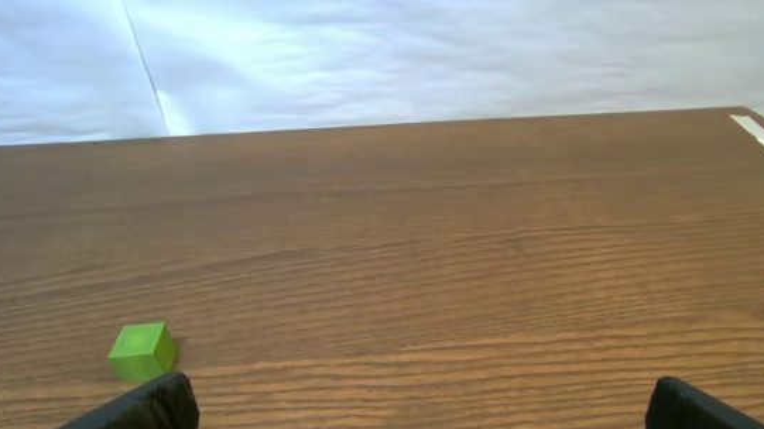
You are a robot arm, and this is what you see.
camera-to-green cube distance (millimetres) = 286
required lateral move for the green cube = left
